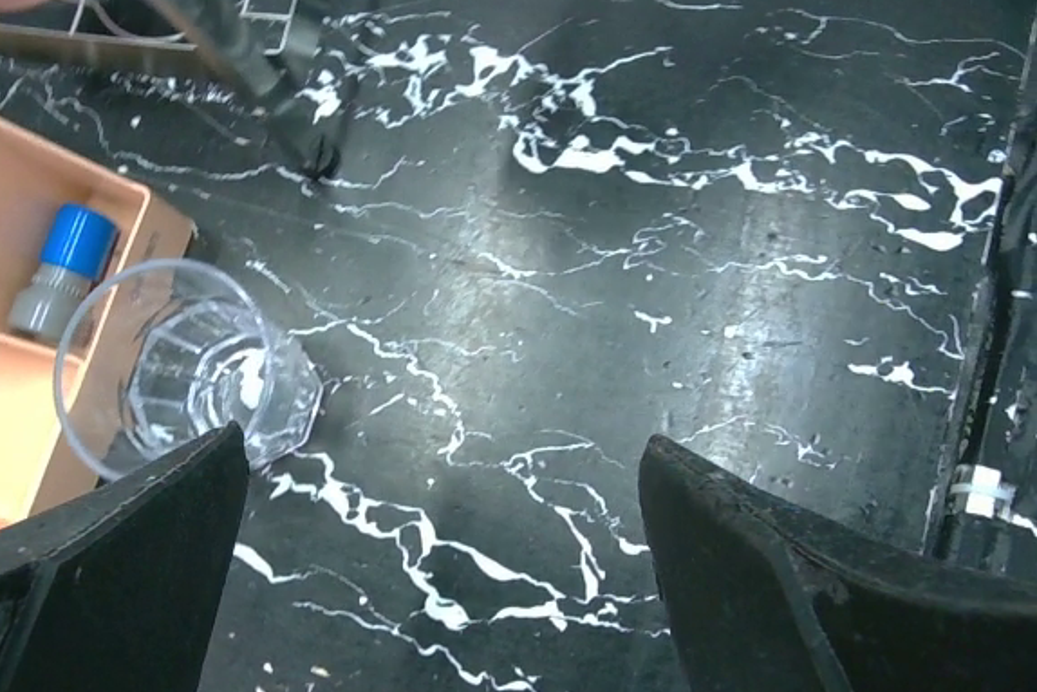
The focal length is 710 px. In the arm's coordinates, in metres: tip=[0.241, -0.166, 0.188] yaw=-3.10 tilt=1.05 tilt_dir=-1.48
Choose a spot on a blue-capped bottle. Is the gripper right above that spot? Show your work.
Blue-capped bottle: pixel (82, 241)
Going straight down, the gripper lands at: (480, 472)
Offset right in the picture ≈ -0.188 m
Offset up in the picture ≈ 0.107 m
Picture right, in the arm's axes = (cos(yaw), sin(yaw)) = (cos(-3.10), sin(-3.10)) = (-0.999, -0.042)
Picture up, in the arm's axes = (-sin(yaw), cos(yaw)) = (0.042, -0.999)
Move = offset right × picture right + offset up × picture up = -0.188 × (-0.999, -0.042) + 0.107 × (0.042, -0.999) = (0.192, -0.099) m
New position = tip + move = (0.241, -0.166) + (0.192, -0.099) = (0.433, -0.265) m
Distance to move = √(0.192² + (-0.099)²) = 0.216 m
Lined up (within 0.02 m)? 0.216 ≥ 0.02, so no
